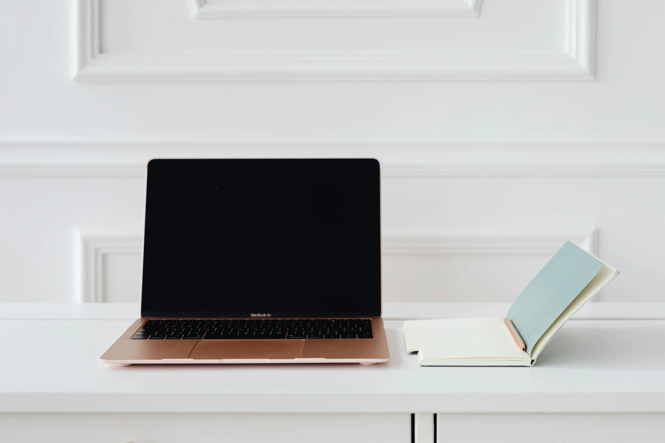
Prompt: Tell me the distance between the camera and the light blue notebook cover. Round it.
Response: About 70 cm.

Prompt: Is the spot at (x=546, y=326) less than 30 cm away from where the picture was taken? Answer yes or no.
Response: No.

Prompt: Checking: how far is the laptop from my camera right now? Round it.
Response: About 82 cm.

